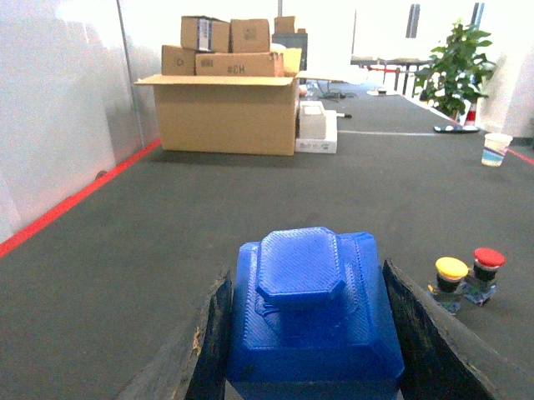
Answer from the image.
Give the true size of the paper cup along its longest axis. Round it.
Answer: 0.10 metres
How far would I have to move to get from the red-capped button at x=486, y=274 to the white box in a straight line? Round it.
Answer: 0.76 metres
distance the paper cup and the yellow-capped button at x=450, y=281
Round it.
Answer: 0.79 metres
